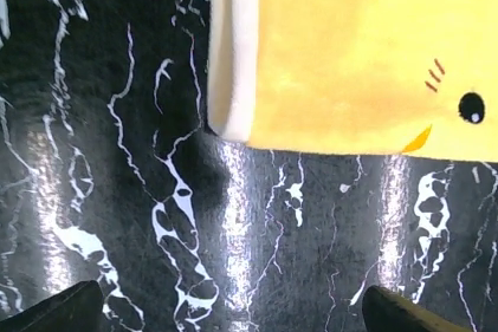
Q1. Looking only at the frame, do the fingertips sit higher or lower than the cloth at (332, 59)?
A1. In the frame, the fingertips appear lower than the cloth at (332, 59).

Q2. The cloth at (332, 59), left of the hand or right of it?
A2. It's right for the cloth at (332, 59).

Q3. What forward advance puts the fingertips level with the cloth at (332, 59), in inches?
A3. Something like 6.0 inches.

